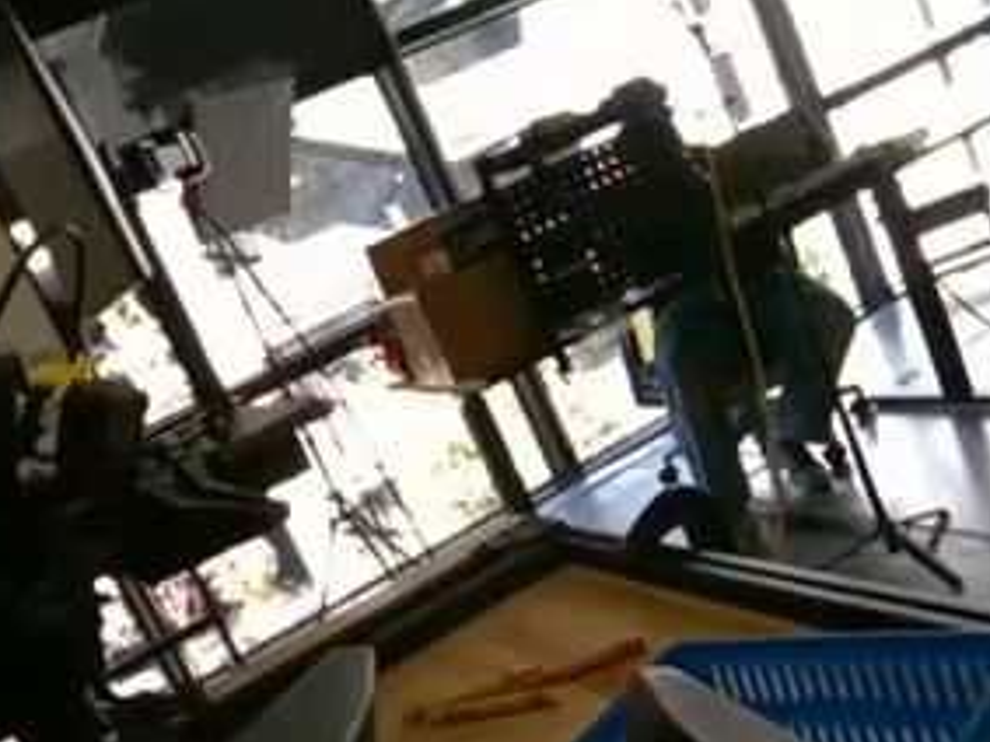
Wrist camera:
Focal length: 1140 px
Q: Tell me the width of the black basket in the real world. Give it in m.
A: 0.46m
